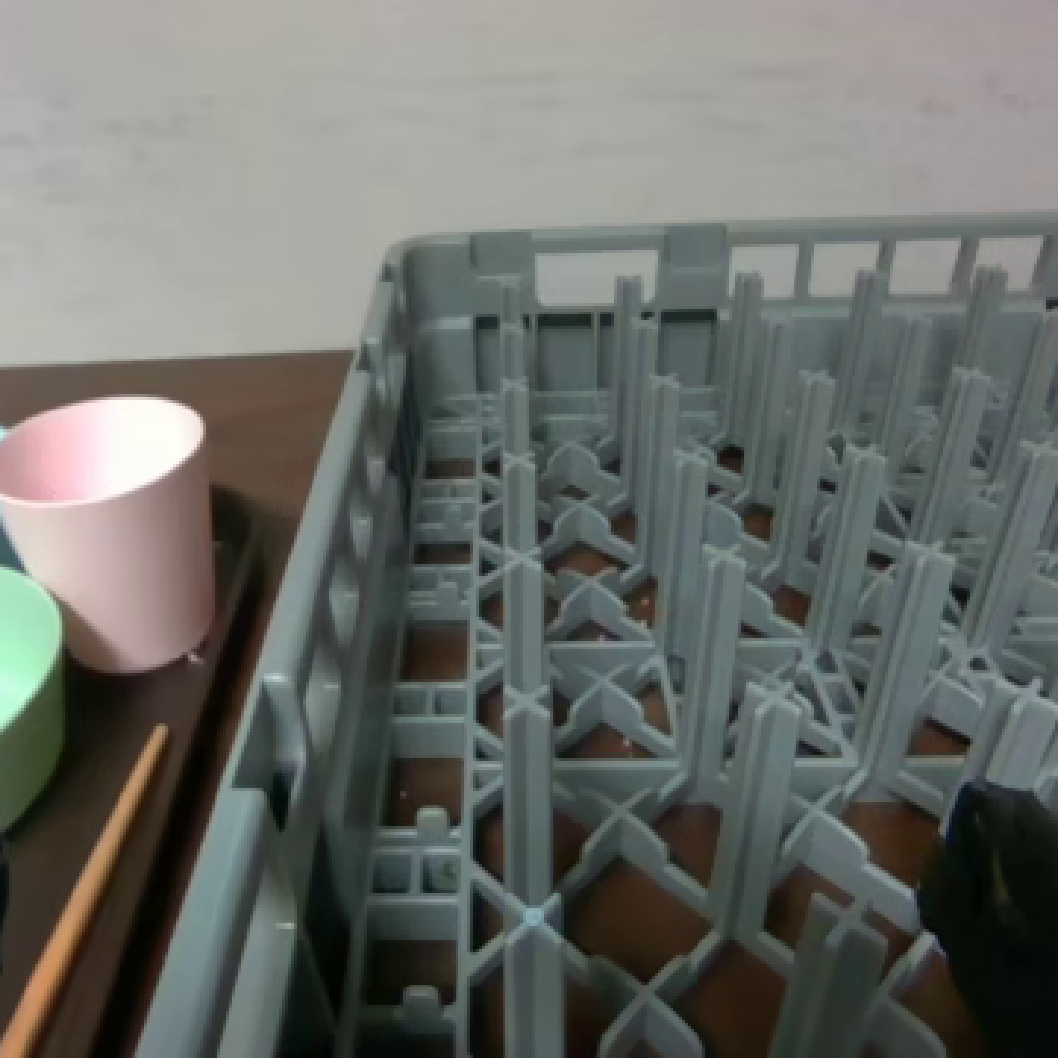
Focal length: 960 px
the cup at <110, 530> length estimate: 4 inches.
the cup at <110, 530> camera depth: 12 inches.
